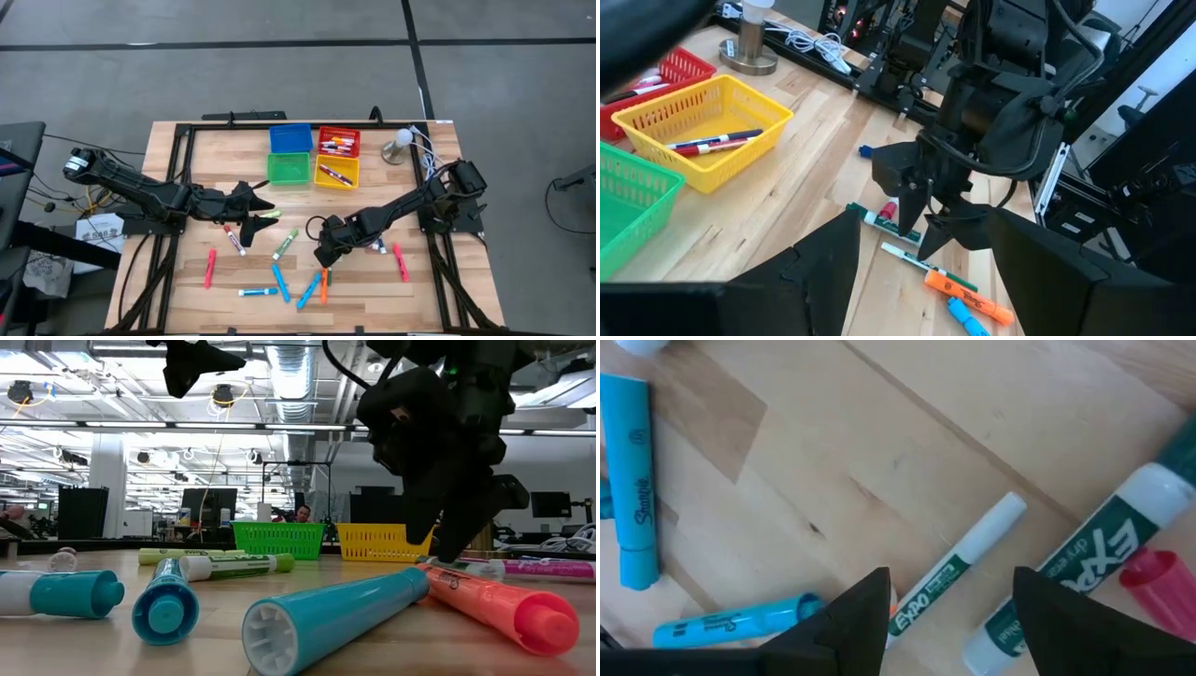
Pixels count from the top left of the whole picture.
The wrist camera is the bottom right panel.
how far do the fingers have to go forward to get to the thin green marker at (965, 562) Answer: 0.013 m in the pointing direction.
